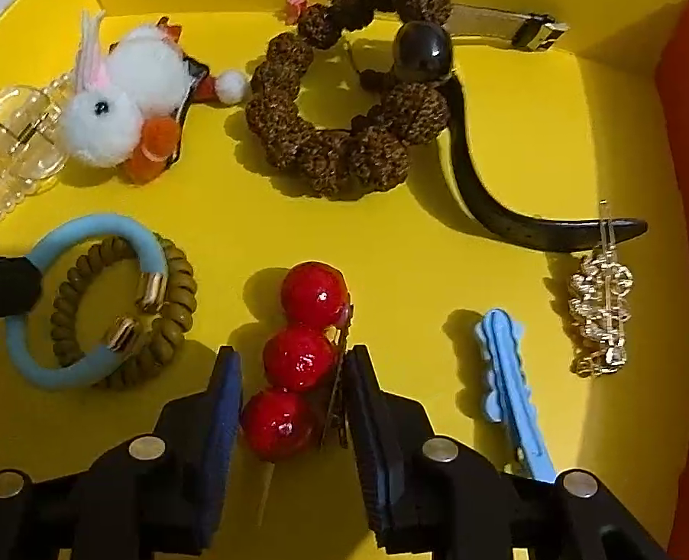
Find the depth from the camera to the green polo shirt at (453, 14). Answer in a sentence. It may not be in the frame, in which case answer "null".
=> null
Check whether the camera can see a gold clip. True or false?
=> True.
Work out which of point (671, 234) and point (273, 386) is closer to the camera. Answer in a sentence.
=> Point (273, 386) is the nearer one.
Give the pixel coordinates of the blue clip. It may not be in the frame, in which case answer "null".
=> (503, 372)
